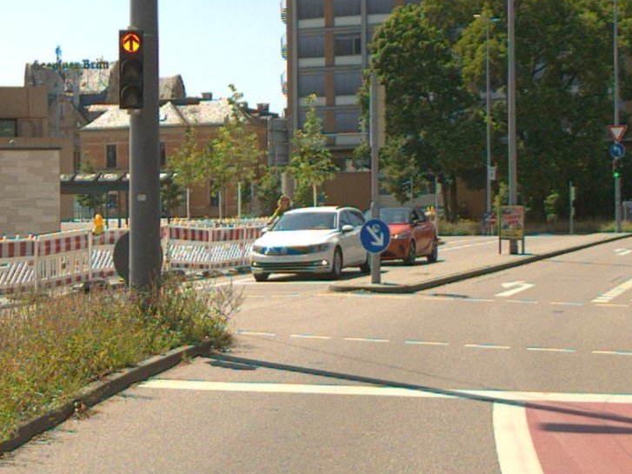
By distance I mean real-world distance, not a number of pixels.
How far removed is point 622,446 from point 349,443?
179 cm

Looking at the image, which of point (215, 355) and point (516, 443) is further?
point (215, 355)

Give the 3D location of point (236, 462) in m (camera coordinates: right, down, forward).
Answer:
(-0.49, 1.31, 8.59)

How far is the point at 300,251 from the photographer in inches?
1148

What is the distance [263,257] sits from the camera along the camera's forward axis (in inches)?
1157

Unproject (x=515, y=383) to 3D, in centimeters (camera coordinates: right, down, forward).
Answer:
(174, 124, 1284)

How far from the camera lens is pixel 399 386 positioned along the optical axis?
40.8ft

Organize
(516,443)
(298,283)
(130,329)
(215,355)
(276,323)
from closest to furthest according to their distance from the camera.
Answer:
(516,443) → (130,329) → (215,355) → (276,323) → (298,283)

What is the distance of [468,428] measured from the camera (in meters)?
10.1

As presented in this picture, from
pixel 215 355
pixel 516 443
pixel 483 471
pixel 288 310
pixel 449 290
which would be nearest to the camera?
pixel 483 471

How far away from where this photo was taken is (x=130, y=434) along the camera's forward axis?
942cm

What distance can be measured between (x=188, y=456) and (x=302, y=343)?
7.29 m

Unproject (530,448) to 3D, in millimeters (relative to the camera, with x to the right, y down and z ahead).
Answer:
(1383, 1313, 9462)

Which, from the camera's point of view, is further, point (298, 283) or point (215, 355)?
point (298, 283)

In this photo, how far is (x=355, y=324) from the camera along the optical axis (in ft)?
60.4

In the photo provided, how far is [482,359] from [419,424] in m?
4.53

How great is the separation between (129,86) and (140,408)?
16.3ft

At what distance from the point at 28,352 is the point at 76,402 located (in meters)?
0.58

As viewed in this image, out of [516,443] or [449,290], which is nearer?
[516,443]

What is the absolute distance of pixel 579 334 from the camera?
693 inches

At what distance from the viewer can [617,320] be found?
773 inches

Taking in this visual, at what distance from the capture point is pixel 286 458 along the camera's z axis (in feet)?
28.8

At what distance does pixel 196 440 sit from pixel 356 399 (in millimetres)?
2465
